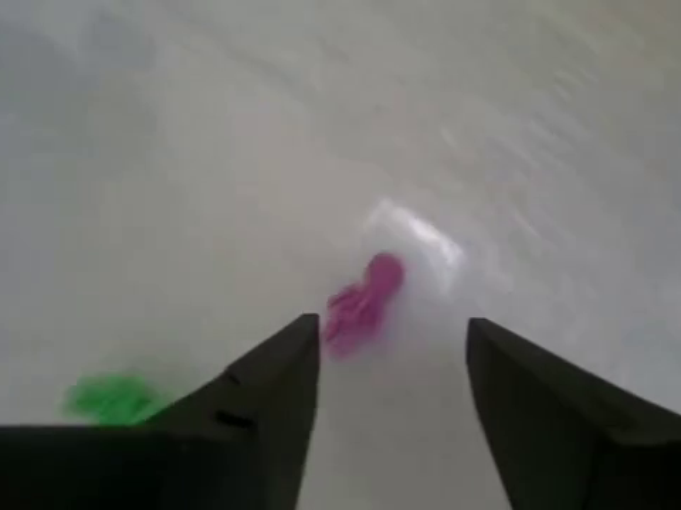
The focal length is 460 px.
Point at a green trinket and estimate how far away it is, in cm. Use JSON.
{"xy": [109, 397], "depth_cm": 14.5}
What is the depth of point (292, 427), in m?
0.08
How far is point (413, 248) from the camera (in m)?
0.15
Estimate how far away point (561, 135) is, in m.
0.16
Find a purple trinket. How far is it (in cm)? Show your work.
Pixel: (363, 306)
Edges: (326, 344), (404, 269)
Size in the image = sqrt((404 - 326)^2 + (344 - 269)^2) = 108 px
Physical size: about 3.5 cm
Distance from the camera = focal length * physical size / size in the image = 460 * 3.5 / 108 = 14.9 cm
